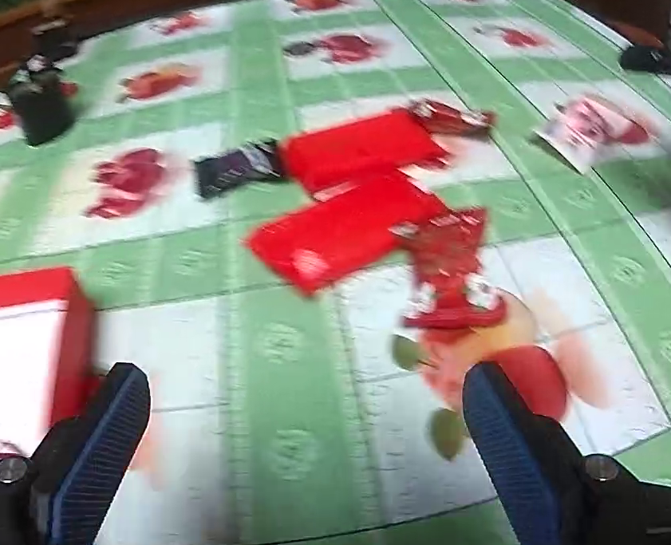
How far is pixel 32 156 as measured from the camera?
388 mm

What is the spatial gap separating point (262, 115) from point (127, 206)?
14.3 cm

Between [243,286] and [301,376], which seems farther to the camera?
[243,286]

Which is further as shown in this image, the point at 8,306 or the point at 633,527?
the point at 8,306

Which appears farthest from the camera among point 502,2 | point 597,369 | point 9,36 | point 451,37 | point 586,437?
point 9,36

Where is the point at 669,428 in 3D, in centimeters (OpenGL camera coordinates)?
(16.0, -7.7, -18.7)

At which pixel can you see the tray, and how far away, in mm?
(73, 302), 218 mm

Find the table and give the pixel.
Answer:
(295,512)

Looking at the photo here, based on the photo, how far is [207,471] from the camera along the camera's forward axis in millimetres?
193

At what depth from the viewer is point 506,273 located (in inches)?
10.29

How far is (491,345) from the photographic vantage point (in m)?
0.230

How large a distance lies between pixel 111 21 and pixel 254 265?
48.24 inches

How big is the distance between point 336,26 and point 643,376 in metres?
0.508

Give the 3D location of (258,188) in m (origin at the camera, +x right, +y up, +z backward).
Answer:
(-0.052, 0.056, -0.325)

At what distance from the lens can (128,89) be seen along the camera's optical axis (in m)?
0.464

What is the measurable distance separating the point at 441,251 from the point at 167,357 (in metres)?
0.145

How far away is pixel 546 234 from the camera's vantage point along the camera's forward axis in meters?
0.280

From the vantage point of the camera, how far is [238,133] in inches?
14.94

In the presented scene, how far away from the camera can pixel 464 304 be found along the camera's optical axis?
23.0 cm
